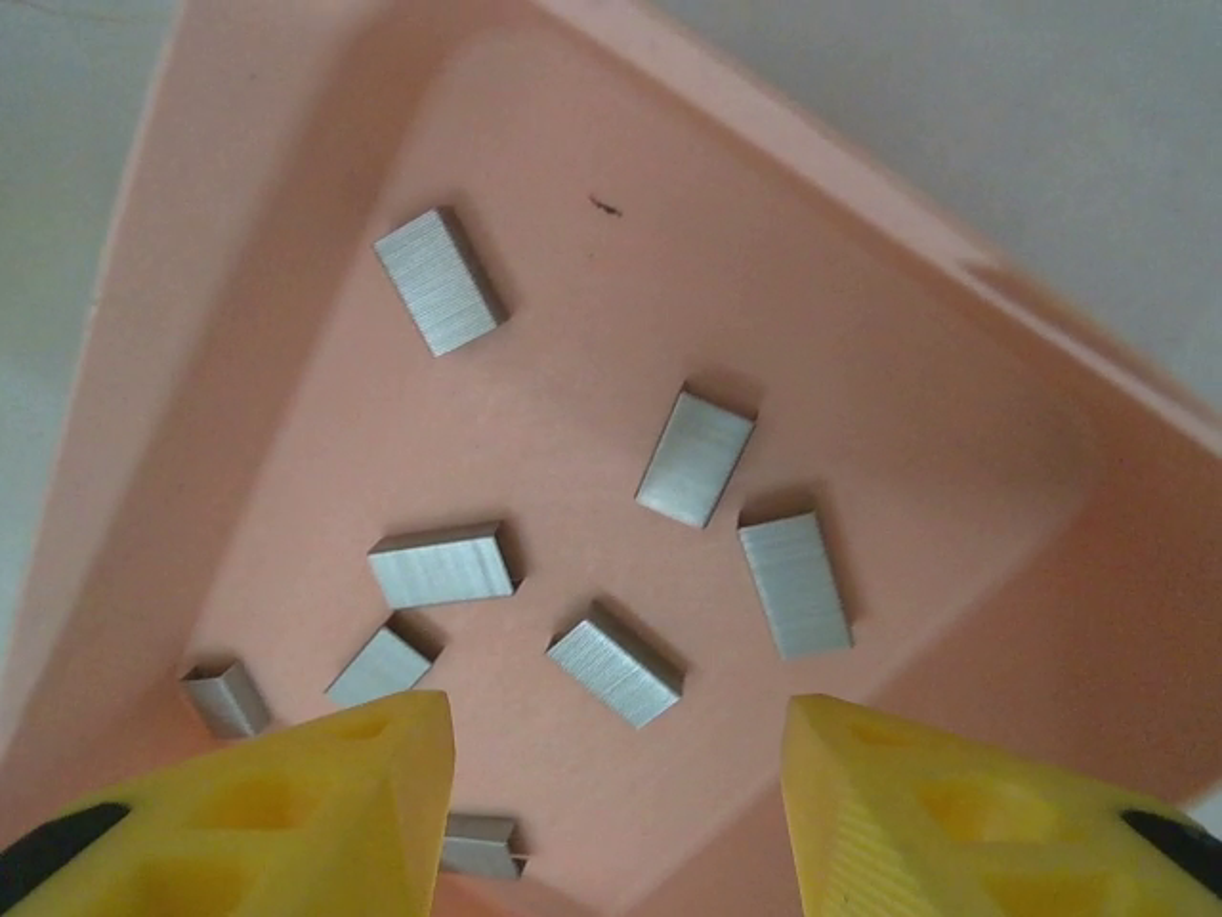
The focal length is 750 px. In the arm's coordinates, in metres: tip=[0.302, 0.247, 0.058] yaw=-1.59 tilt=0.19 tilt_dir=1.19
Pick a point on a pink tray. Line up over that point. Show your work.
Pink tray: at (860, 268)
Spot straight below the gripper: (658, 568)
Offset right in the image: about 0.027 m
Offset up in the image: about 0.053 m
Image right, in the arm's axes = (cos(yaw), sin(yaw)) = (cos(-1.59), sin(-1.59)) = (-0.019, -1.000)
Image up, in the arm's axes = (-sin(yaw), cos(yaw)) = (1.000, -0.019)
Move = offset right * image right + offset up * image up = 0.027 * (-0.019, -1.000) + 0.053 * (1.000, -0.019) = (0.052, -0.028) m
Goal = tip + move = (0.302, 0.247) + (0.052, -0.028) = (0.354, 0.219) m
Distance to move = sqrt(0.052^2 + (-0.028)^2) = 0.059 m
Lined up already (within 0.02 m)? 0.059 >= 0.02, so no
